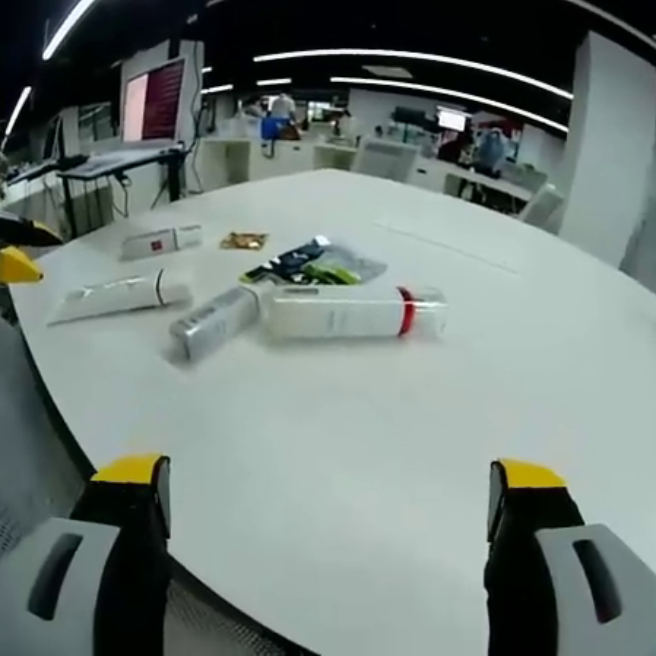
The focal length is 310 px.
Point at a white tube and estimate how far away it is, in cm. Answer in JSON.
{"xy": [303, 311], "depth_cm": 25.9}
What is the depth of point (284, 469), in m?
0.175
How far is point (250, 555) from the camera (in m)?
0.127
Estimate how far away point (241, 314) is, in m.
0.272
